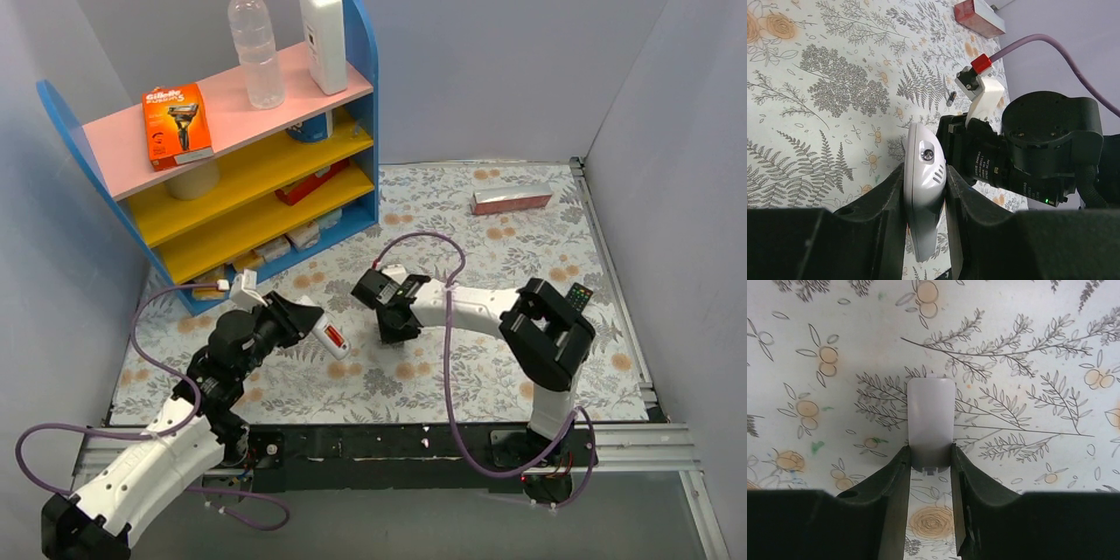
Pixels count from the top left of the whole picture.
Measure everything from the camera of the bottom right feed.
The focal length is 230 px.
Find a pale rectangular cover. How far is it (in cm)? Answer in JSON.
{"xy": [930, 411], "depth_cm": 13.3}
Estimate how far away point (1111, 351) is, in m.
0.126
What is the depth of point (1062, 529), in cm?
3.1
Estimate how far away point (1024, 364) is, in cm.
12.8
